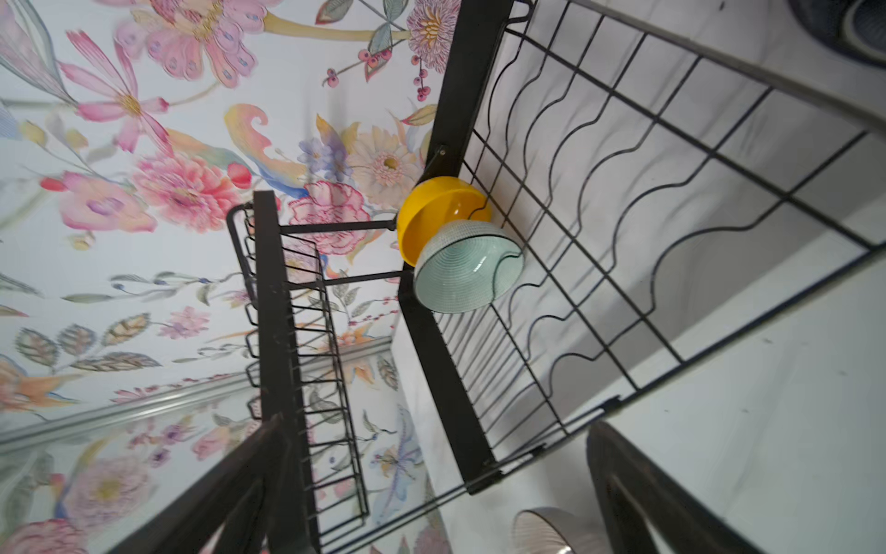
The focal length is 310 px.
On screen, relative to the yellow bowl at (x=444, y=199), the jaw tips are lower.
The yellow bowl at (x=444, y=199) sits 25.0 cm from the gripper's fingertips.
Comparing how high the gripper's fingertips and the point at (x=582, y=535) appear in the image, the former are higher.
